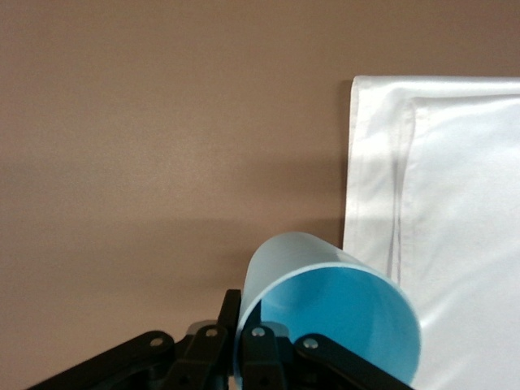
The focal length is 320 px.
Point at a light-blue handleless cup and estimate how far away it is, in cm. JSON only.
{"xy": [313, 288], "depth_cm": 20.7}
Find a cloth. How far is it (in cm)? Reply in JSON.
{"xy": [432, 218], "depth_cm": 25.8}
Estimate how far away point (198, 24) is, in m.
0.251
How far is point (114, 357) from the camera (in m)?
0.102
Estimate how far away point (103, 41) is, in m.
0.252
